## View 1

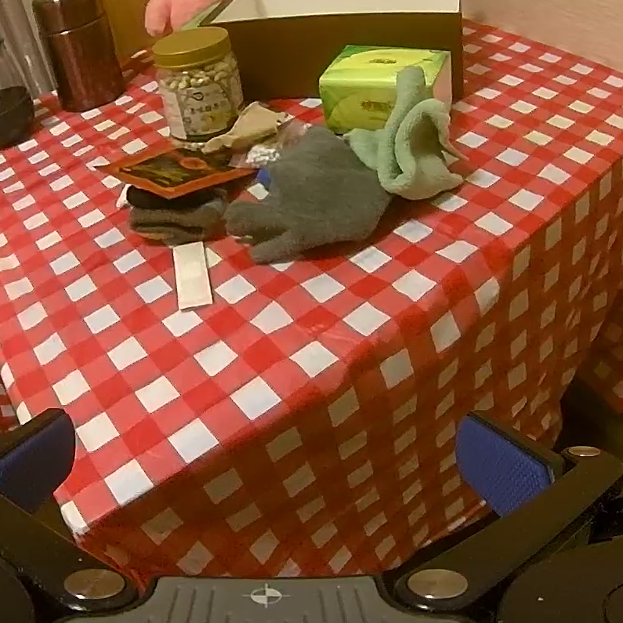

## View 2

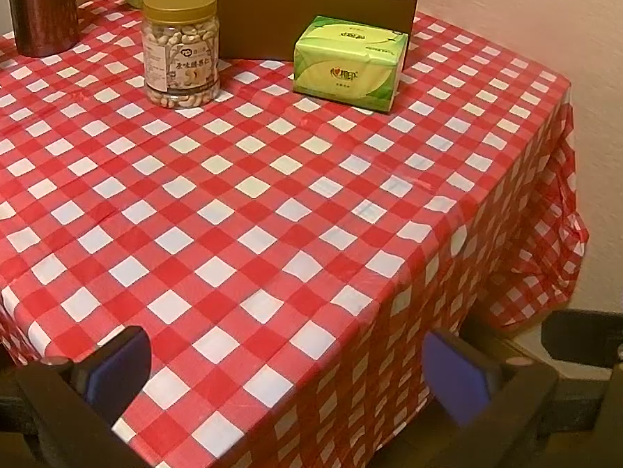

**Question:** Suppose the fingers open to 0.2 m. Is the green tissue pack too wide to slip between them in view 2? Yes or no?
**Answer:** No

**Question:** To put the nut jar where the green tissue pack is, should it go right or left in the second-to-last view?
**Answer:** right

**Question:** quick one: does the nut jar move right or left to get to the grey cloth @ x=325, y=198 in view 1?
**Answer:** right

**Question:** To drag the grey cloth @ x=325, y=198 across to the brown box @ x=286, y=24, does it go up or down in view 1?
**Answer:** up

